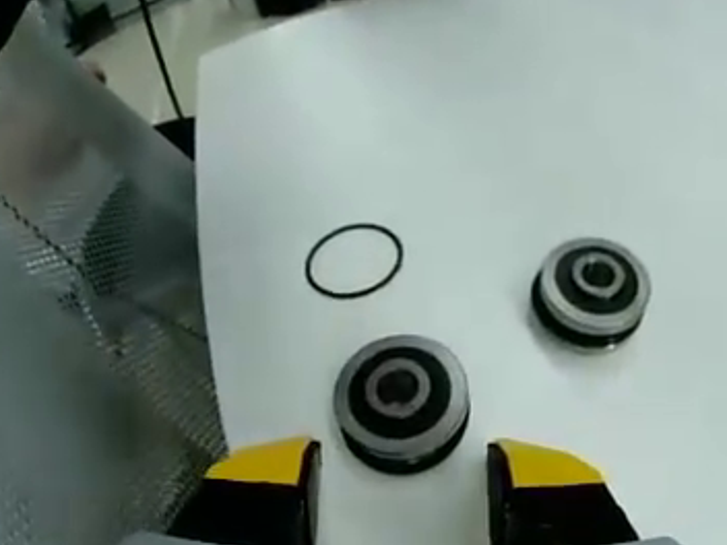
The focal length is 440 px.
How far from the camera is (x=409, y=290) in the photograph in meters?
0.18

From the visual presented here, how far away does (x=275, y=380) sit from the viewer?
0.531 feet

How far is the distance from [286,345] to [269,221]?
0.253 ft

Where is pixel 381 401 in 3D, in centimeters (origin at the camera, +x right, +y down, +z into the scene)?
(0.5, 3.9, 12.8)

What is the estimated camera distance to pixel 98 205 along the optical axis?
0.21 meters

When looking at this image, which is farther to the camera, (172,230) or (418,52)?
(418,52)

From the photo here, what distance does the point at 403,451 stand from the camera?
0.12m

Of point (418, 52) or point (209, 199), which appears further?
point (418, 52)

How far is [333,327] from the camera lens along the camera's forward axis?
6.81 inches

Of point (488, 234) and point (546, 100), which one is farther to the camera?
point (546, 100)

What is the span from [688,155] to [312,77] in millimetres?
289

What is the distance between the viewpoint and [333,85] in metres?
0.32

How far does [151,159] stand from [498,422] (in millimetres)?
270

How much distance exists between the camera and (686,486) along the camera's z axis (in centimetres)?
10.0

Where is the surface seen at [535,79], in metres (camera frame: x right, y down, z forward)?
(0.121, -0.136, 0.270)

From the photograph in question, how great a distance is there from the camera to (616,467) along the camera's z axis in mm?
113

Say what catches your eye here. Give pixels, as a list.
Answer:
- ring [354, 261]

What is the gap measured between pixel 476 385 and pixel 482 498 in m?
0.04
